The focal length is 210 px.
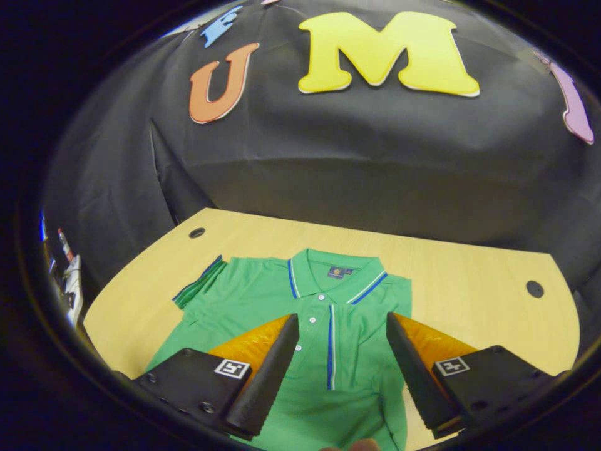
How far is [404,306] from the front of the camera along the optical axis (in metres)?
0.240

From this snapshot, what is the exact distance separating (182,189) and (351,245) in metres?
0.671

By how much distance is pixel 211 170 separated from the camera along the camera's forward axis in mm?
555

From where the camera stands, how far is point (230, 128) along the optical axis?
45.1 centimetres

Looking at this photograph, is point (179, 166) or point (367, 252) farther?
point (179, 166)

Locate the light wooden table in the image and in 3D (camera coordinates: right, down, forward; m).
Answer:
(475,300), at (0.278, 0.141, 0.211)

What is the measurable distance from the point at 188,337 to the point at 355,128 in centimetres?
50.0

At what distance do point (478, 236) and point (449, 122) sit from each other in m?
0.294

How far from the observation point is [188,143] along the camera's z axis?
54.3cm

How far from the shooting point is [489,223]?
0.286 meters

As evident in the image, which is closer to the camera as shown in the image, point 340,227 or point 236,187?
point 340,227

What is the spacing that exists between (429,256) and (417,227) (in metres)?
0.086

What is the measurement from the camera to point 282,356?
0.095 m

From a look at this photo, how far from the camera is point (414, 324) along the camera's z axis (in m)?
0.104

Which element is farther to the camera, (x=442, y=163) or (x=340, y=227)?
(x=340, y=227)

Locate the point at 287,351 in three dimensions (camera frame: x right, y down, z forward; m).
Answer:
(-0.013, 0.091, 0.106)

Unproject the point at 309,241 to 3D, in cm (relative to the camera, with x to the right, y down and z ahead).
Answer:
(2.0, 4.0, 44.1)

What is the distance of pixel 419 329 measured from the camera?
9.6 centimetres
